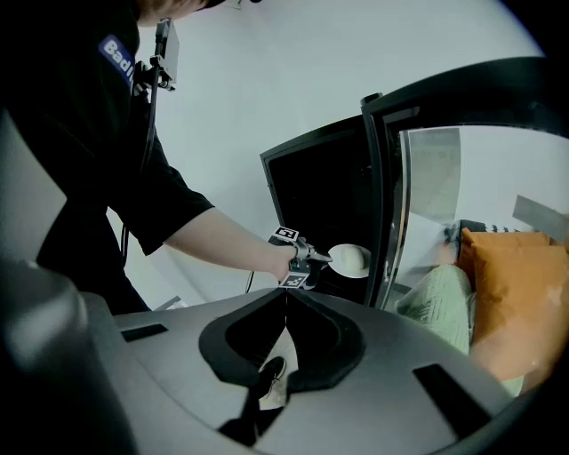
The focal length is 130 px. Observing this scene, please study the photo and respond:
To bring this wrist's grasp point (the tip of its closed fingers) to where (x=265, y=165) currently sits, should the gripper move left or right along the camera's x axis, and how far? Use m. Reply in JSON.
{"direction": "left", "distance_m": 0.061}

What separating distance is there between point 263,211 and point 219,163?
372mm

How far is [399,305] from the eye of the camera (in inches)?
19.88

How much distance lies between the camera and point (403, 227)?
163mm

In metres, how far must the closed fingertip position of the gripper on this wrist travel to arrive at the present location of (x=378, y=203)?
0.172

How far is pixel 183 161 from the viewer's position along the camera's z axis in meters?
0.503

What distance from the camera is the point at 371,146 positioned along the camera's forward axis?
0.463 ft

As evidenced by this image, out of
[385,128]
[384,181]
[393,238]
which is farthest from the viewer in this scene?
[393,238]

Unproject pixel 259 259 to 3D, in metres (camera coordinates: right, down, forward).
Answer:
(-0.057, 0.073, 0.278)

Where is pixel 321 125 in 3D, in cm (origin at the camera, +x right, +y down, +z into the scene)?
(20.3, -56.9, 65.5)

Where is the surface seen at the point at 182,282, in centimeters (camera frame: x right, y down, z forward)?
(-55.4, 30.7, 58.6)

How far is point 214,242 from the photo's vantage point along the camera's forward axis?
23.1 cm

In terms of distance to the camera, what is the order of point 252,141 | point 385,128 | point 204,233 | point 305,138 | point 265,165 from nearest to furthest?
point 385,128
point 204,233
point 305,138
point 265,165
point 252,141

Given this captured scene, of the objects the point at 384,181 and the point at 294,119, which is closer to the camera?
the point at 384,181

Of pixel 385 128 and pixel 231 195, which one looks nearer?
pixel 385 128

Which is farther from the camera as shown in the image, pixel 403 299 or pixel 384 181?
pixel 403 299

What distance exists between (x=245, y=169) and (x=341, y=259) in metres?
0.658

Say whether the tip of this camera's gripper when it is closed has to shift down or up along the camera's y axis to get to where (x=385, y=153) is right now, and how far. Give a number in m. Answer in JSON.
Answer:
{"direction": "up", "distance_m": 0.143}

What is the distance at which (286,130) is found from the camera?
793 millimetres

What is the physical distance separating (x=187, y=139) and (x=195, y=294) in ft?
2.682

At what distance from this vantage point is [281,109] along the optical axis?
0.744 m

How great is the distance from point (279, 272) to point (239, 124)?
78.2 centimetres

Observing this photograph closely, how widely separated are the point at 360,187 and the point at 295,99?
69.4 centimetres

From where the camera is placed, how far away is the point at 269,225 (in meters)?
0.867

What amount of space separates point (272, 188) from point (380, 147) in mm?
362

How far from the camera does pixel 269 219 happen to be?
2.822ft

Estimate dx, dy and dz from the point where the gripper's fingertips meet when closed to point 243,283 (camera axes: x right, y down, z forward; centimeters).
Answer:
(-27.4, 33.4, 71.3)
